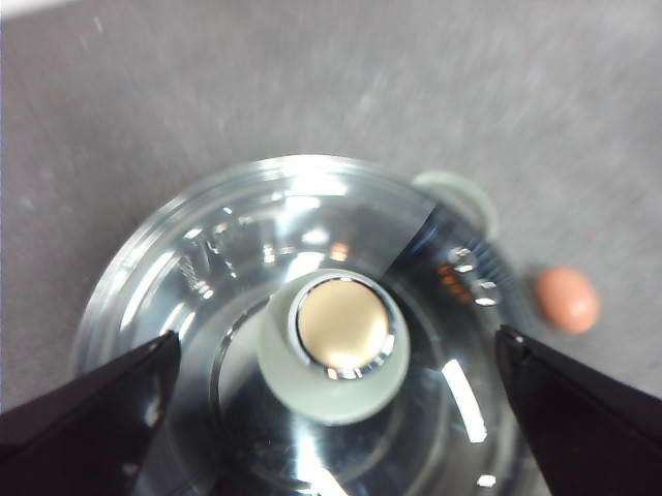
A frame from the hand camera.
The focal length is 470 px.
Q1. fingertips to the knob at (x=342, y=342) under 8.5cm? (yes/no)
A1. Yes

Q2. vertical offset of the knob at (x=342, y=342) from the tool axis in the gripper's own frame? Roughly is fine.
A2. 3cm down

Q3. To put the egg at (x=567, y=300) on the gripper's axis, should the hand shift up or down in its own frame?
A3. Down

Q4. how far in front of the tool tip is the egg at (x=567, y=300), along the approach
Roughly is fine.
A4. 24cm

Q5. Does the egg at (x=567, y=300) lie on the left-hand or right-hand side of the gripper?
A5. Right

